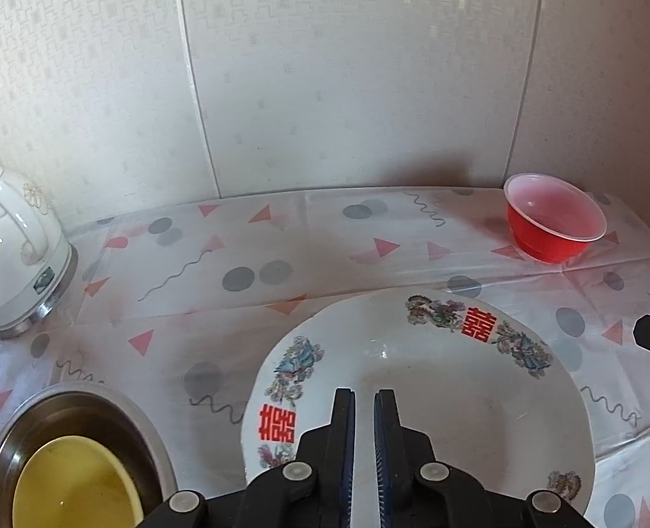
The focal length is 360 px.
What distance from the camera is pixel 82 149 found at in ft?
1.157

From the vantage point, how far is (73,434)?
0.190 meters

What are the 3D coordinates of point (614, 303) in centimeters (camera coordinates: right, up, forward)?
(28.5, -3.1, 27.4)

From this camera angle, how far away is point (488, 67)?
14.12 inches

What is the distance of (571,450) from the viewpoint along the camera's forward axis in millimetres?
152

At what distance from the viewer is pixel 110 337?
0.284m

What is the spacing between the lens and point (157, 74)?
12.63 inches

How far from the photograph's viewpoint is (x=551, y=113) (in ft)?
1.308

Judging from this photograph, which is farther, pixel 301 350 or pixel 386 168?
pixel 386 168

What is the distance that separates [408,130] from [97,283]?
0.394 m

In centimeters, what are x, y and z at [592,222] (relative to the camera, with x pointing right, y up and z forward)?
(27.6, 5.2, 30.4)

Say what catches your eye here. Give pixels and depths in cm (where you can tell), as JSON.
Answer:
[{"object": "steel bowl", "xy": [69, 406], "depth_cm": 19.0}, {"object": "yellow bowl", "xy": [75, 512]}, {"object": "red plastic bowl", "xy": [554, 223]}, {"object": "large white plate", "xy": [482, 424], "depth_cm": 19.6}]

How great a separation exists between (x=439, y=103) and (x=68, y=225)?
50.7 centimetres

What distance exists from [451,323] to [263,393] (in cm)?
13.0

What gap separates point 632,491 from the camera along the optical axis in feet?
0.489

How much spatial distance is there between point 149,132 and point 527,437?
0.455 meters

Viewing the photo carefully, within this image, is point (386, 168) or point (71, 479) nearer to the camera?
point (71, 479)

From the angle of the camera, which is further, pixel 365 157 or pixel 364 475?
pixel 365 157
